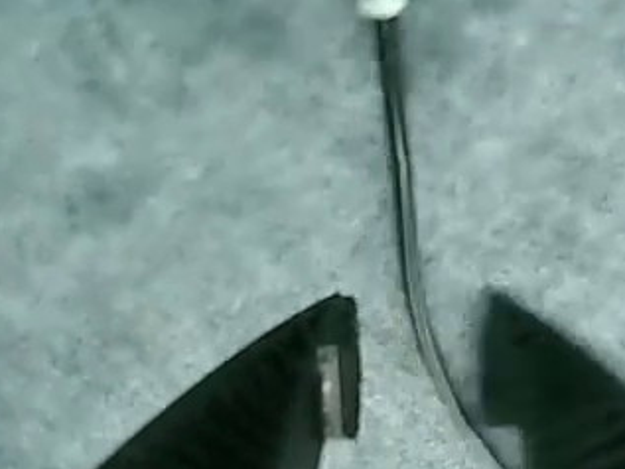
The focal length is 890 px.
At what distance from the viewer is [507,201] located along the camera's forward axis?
151 millimetres

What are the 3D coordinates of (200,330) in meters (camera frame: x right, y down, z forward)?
(-0.020, 0.017, 0.171)

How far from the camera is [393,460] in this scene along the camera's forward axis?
183 mm

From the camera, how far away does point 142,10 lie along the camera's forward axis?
143mm

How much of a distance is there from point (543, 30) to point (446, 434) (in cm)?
8.4

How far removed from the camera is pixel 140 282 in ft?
0.55

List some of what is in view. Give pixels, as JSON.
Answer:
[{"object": "thin cord", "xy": [403, 176]}]

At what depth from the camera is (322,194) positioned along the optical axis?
15.5 centimetres

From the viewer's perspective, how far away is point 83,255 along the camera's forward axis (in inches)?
6.55

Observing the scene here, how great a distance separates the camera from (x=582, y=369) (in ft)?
0.36

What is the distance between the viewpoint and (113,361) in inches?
6.96

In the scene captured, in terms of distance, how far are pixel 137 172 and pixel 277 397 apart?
0.206 feet

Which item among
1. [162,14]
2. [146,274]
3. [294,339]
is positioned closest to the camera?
[294,339]

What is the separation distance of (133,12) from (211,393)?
66 mm

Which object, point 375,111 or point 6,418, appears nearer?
point 375,111

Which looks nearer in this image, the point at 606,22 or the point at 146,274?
the point at 606,22

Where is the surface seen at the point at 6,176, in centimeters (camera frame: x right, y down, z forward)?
(-5.1, -1.0, 16.0)

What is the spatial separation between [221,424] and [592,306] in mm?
83
